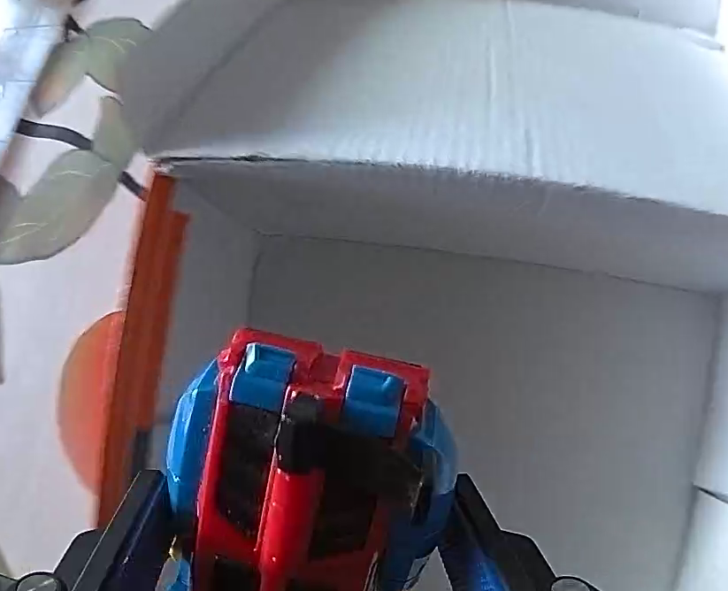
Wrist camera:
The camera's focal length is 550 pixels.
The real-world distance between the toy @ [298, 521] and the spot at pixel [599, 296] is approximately 168 mm.
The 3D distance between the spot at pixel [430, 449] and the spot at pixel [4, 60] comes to 1317 mm.
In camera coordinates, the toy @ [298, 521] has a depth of 88 mm.
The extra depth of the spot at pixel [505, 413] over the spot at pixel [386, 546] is 122 mm.
